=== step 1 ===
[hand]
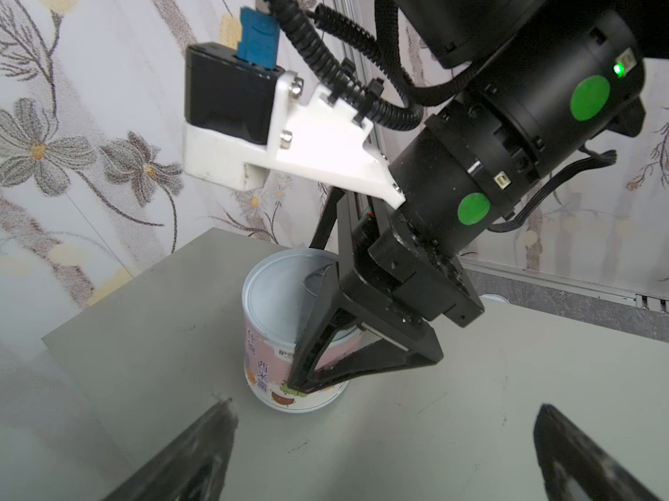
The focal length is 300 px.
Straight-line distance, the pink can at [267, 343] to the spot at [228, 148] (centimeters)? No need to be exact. 10
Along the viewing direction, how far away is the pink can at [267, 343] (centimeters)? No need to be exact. 17
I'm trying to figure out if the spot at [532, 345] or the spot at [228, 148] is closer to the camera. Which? spot at [228, 148]
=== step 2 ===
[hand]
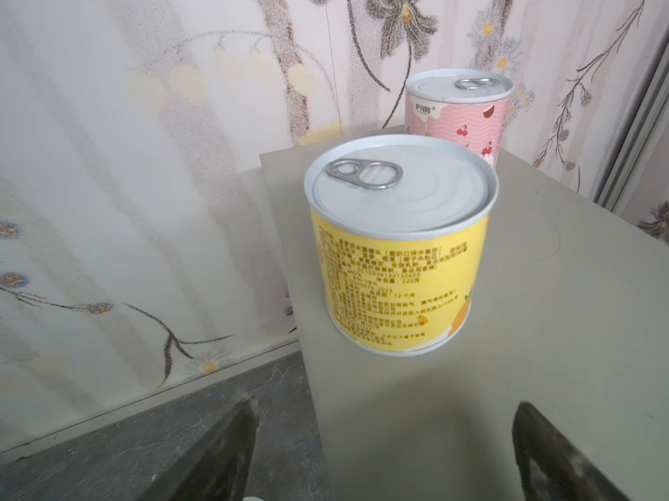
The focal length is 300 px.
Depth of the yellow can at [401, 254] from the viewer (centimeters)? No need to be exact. 10
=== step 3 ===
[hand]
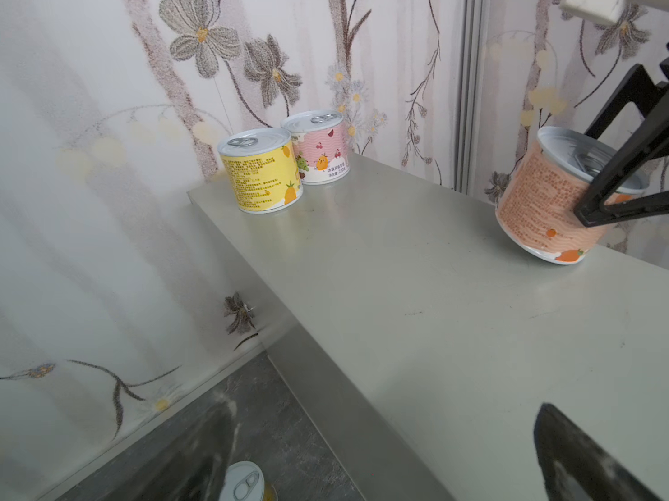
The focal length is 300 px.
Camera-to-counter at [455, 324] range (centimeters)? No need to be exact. 19
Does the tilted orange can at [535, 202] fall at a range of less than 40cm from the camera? yes
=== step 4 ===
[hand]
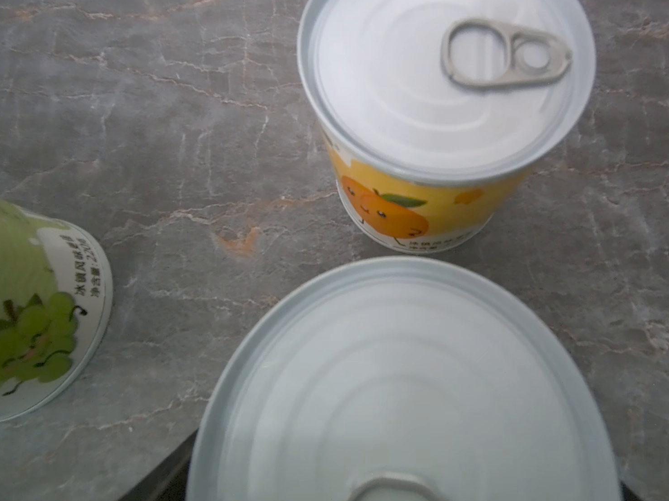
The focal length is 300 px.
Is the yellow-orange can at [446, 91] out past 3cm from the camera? yes
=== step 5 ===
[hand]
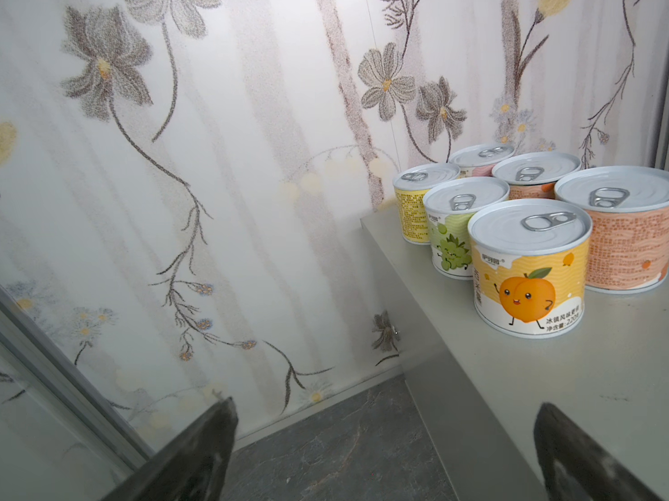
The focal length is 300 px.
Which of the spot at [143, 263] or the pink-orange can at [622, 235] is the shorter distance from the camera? pink-orange can at [622, 235]
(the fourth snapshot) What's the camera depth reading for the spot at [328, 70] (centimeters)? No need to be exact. 8
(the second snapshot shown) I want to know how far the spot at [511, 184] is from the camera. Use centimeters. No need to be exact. 21
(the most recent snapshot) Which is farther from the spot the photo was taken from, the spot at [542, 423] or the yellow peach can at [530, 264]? yellow peach can at [530, 264]
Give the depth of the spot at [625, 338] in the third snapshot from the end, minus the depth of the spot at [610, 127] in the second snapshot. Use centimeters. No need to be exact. -37
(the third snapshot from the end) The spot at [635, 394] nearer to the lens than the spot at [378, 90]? yes
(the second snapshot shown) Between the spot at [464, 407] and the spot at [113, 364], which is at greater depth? spot at [113, 364]
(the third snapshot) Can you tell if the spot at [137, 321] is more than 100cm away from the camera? no
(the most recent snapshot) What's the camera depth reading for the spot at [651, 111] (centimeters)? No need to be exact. 55
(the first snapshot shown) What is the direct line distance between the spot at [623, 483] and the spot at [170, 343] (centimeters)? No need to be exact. 32
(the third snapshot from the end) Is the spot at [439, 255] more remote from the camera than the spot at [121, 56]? no
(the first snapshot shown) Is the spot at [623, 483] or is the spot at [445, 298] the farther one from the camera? spot at [445, 298]
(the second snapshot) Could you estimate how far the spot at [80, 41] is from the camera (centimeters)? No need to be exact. 30
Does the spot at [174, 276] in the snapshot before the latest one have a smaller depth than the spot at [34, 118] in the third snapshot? yes
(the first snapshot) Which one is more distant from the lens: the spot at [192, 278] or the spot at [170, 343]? spot at [192, 278]
